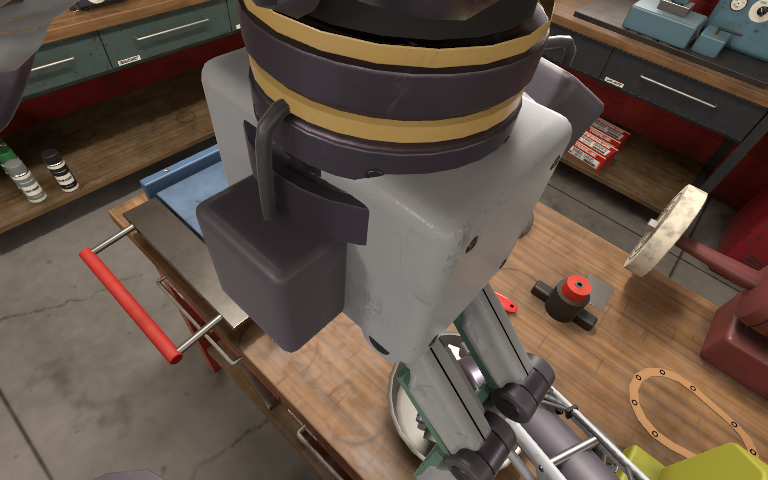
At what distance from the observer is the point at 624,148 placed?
2.524 m

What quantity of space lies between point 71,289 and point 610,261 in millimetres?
2048

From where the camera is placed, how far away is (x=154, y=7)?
1668 millimetres

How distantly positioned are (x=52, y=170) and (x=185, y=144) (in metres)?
0.581

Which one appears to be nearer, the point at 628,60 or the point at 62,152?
the point at 628,60

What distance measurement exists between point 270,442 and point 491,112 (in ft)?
5.396

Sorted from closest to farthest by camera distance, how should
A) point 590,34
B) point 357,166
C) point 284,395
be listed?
point 357,166 < point 284,395 < point 590,34

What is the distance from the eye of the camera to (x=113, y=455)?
141.5 centimetres

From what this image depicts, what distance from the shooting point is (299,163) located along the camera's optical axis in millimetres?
93

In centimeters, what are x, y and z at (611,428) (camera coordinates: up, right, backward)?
(-33.7, 40.7, -75.0)

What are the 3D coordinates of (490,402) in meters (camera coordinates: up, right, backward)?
(-0.064, 0.042, -0.166)

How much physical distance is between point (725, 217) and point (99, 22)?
3.309 metres

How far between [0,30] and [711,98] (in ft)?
7.520

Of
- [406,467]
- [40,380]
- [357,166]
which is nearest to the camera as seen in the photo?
[357,166]

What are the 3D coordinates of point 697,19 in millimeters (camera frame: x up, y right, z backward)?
(938, 1334, -1785)

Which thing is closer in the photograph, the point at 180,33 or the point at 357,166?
the point at 357,166

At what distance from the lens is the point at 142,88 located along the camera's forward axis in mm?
2454

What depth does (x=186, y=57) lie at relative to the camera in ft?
8.582

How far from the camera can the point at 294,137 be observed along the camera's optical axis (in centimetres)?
8.3

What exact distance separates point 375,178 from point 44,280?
2275mm

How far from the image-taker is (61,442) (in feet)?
4.676

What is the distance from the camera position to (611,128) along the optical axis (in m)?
2.468

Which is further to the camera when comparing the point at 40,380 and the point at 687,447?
the point at 40,380
